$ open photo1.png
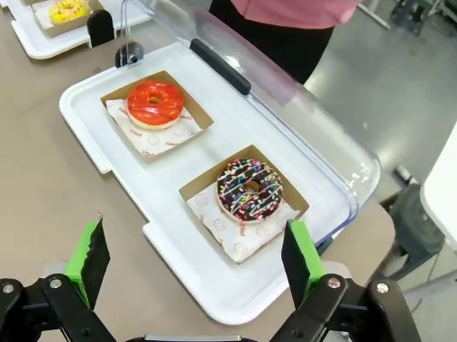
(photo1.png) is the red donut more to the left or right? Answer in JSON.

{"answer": "left"}

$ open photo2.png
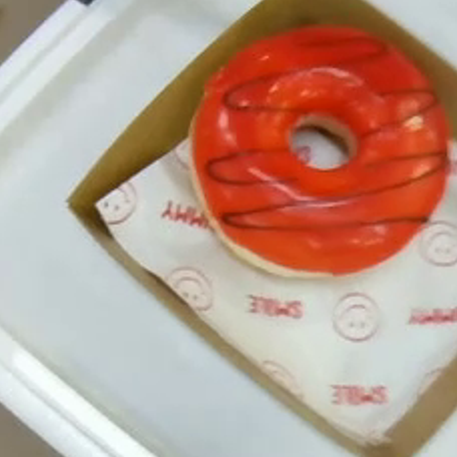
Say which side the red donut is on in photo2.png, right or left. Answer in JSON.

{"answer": "right"}

